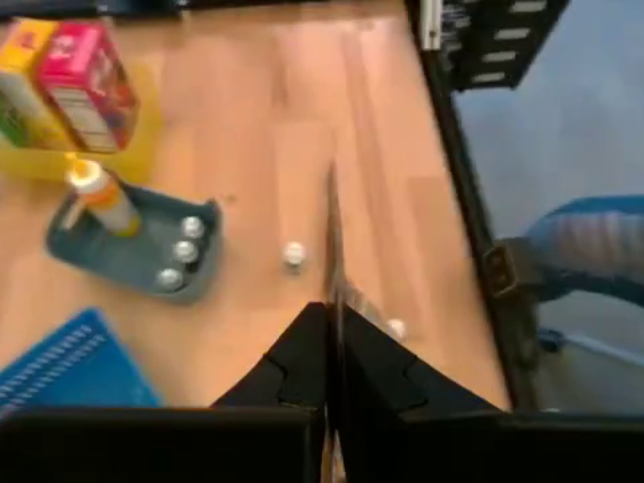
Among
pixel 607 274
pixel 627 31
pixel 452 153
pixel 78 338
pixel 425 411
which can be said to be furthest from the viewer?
pixel 627 31

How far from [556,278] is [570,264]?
0.058m

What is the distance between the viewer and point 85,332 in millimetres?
365

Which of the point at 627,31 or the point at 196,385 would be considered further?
the point at 627,31

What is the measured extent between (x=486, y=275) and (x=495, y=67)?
46.0cm

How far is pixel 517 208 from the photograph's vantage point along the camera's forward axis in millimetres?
1421

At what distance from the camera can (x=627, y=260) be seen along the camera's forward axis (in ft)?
2.459

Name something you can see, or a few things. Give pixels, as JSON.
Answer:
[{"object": "thin strip", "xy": [334, 248]}]

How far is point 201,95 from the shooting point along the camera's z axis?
53.0 cm

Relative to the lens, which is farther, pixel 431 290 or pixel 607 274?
pixel 607 274

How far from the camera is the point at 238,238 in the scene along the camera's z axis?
1.472 ft

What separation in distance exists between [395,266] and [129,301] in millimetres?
267

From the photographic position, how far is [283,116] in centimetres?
52.1

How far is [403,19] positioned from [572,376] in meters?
0.984

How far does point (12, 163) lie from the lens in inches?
16.93

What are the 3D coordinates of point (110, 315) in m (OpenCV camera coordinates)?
(-0.207, 0.073, 0.406)

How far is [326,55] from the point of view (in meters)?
0.566

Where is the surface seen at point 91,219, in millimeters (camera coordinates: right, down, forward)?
(-238, -23, 428)
